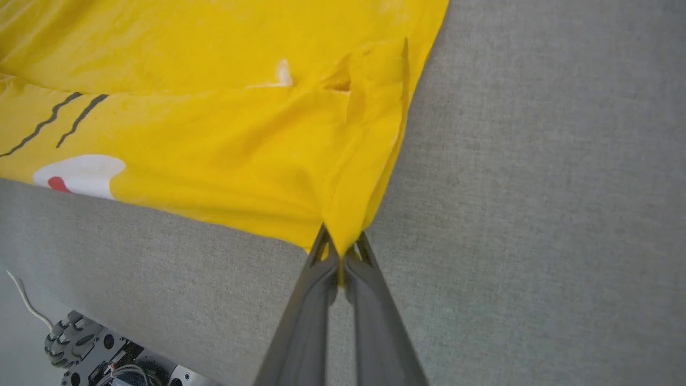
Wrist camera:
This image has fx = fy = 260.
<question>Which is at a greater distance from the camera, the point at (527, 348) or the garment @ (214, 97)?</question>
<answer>the garment @ (214, 97)</answer>
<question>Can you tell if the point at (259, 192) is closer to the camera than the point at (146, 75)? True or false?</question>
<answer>true</answer>
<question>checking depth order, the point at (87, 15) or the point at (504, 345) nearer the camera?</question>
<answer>the point at (504, 345)</answer>
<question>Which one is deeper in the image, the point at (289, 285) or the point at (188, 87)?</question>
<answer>the point at (188, 87)</answer>
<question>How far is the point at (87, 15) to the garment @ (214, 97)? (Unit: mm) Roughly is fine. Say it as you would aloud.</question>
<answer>one hundred sixty-five millimetres</answer>
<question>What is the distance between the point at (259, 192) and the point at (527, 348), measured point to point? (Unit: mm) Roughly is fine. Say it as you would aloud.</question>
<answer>one hundred sixty-one millimetres</answer>
